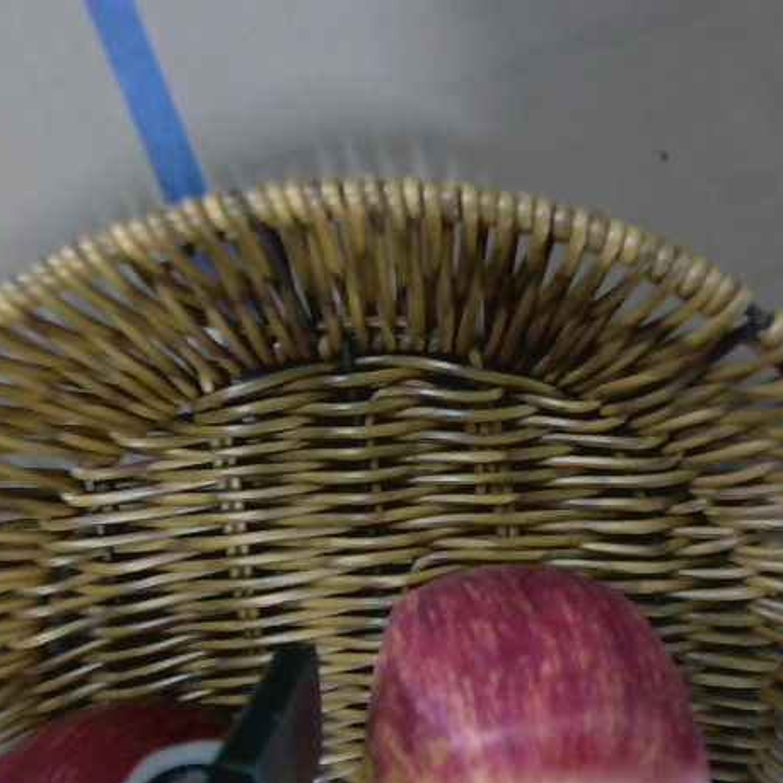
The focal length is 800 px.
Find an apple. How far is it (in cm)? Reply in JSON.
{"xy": [529, 691], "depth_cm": 13.6}
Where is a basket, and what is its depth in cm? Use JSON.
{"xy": [266, 408], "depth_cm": 18.4}
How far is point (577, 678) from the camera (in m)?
0.138
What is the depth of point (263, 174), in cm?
17.5
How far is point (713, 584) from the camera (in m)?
0.199
